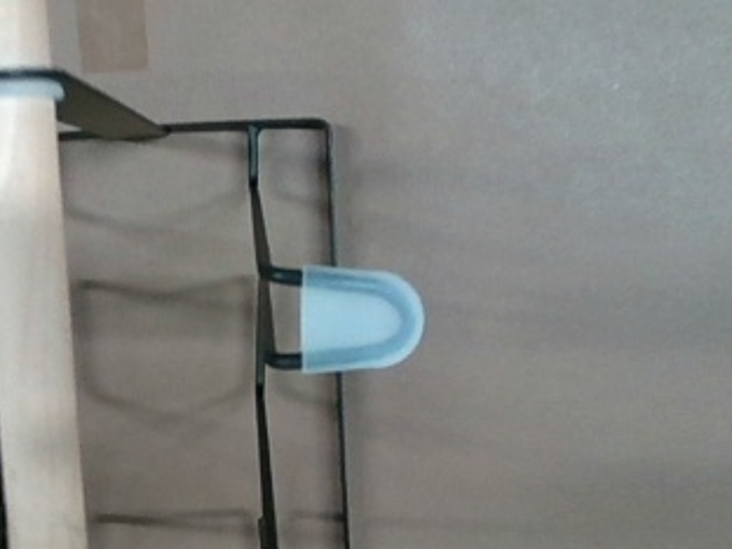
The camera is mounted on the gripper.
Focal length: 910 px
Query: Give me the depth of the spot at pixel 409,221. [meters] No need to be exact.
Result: About 0.33 meters
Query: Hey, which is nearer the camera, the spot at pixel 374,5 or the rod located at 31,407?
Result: The rod located at 31,407
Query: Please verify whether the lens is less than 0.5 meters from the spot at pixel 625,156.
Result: Yes
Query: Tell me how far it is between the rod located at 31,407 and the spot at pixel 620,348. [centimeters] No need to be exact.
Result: About 25 centimeters
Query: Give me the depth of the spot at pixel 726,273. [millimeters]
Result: About 342 millimeters
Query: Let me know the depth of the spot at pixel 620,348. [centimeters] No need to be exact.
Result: About 34 centimeters
